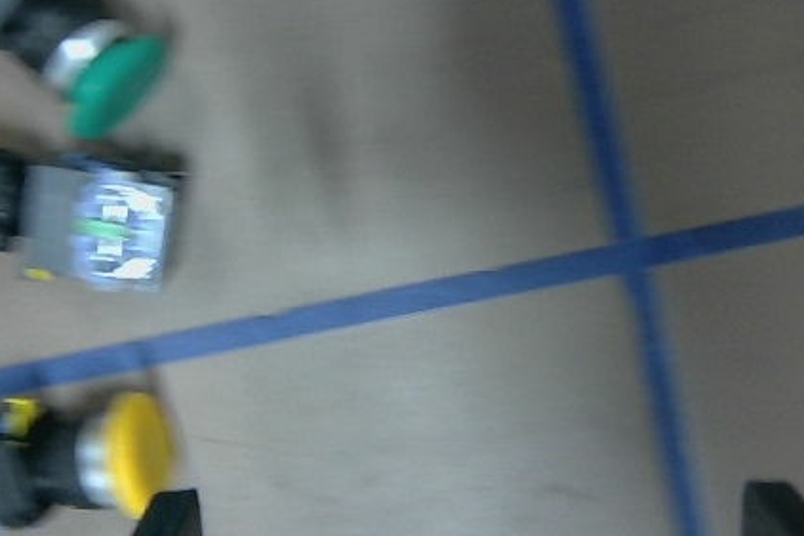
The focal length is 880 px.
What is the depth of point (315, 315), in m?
0.290
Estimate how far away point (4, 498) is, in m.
0.269
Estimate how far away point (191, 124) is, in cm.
28.1
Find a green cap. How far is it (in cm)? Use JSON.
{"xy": [117, 81], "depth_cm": 24.7}
